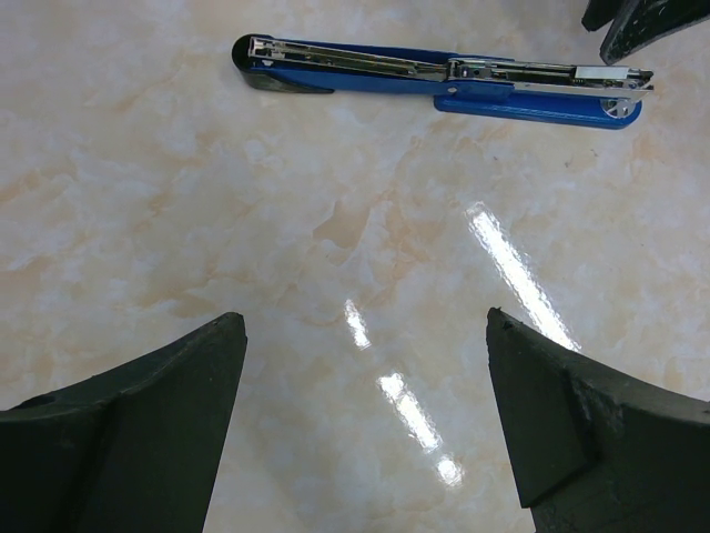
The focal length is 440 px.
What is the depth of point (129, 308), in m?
0.279
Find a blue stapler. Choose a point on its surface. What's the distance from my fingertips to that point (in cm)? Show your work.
Where the fingertips would meet: pixel (363, 323), depth ≈ 14.9 cm
Blue stapler: pixel (578, 94), depth ≈ 29.7 cm
Ahead = object depth - fingertip depth = 29.7 - 14.9 = 14.8 cm
Right of the fingertips ≈ 15.0 cm
Down from the fingertips ≈ -13.8 cm
Total distance = √(ahead² + right² + down²) = √(14.8² + 15.0² + (-13.8)²) = 25.2 cm
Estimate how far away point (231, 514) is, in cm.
27.3
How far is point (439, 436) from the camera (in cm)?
28.8
